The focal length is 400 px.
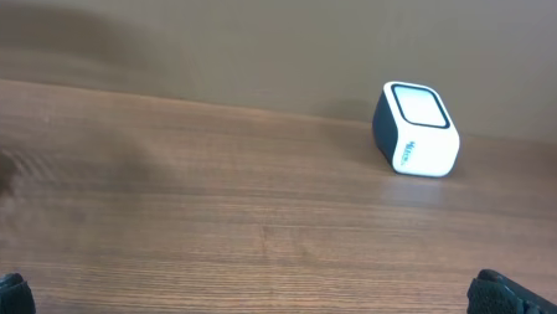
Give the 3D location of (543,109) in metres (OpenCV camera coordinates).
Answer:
(0.463, -0.083, 0.720)

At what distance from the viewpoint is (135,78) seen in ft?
1.935

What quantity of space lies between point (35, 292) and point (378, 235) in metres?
0.372

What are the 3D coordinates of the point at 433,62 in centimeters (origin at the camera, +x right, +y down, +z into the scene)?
(24.4, -14.9, 64.3)

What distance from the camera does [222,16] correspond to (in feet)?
1.839

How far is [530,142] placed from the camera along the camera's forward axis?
752 millimetres

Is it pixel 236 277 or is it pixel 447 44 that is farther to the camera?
pixel 447 44

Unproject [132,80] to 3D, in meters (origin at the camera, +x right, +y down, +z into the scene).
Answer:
(-0.219, -0.115, 0.590)

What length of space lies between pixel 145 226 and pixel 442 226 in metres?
0.318

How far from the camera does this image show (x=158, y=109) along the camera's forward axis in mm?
565

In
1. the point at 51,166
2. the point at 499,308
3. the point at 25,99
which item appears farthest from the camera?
the point at 25,99

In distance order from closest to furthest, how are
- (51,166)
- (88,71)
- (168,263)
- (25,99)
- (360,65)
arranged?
1. (168,263)
2. (51,166)
3. (25,99)
4. (88,71)
5. (360,65)

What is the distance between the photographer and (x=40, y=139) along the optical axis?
1.447 feet

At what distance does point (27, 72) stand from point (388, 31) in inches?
20.99

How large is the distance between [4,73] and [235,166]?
0.378m

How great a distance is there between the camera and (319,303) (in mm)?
325

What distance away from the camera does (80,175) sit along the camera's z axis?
401 millimetres

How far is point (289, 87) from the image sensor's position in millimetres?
631

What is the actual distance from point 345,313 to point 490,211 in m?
0.284

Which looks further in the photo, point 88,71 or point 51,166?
point 88,71

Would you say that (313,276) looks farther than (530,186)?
No

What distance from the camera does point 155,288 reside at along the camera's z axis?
11.94 inches

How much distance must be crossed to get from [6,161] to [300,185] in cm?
31.3
